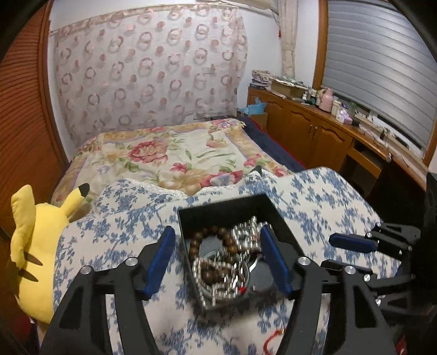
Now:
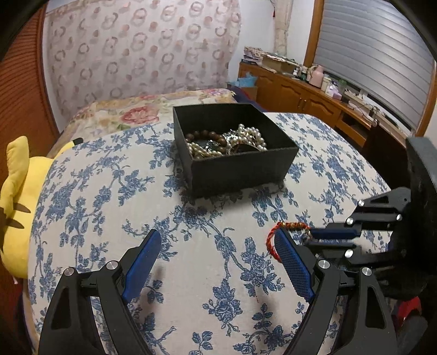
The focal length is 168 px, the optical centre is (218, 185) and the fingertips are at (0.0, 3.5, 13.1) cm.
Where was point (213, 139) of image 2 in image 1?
[222, 239]
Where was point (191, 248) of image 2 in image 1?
[203, 352]
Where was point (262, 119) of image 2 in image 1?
[276, 216]
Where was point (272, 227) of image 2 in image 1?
[273, 333]
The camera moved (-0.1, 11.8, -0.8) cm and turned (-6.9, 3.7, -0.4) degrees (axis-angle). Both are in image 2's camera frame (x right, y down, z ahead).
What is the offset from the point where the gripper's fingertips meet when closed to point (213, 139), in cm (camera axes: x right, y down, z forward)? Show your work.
Same point in image 1: (222, 239)
Lens distortion: small
Corrected for the turn = (222, 239) rotated by (6.9, -3.7, 0.4) degrees = (211, 217)
Parallax in y = 217 - 139 = 78 px
Pixels from centre = 217 - 185 = 32 px
Depth = (focal length * move down - pixels from centre * move ahead) / parallax = (168 * 11.8 - 32 * (-0.8)) / 78 = (1982.4 - (-25.6)) / 78 = 2008 / 78 = 25.7 cm
Right of the camera ≈ -0.8 cm
Down from the camera ≈ -7.4 cm
From the fingertips = (right, down, depth) - fingertips = (-0.8, -7.4, 25.7) - (0.0, 3.5, 13.1) = (-0.8, -10.9, 12.6) cm
Between the fingers? no
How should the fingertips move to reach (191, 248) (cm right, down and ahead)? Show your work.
Same point in image 1: (203, 352)
Lens distortion: too large to triangulate
Depth by eye ≈ 14.9 cm
Right of the camera ≈ -2.5 cm
Down from the camera ≈ 5.8 cm
From the fingertips = (right, down, depth) - fingertips = (-2.5, 5.8, 14.9) - (0.0, 3.5, 13.1) = (-2.5, 2.3, 1.8) cm
Between the fingers? no
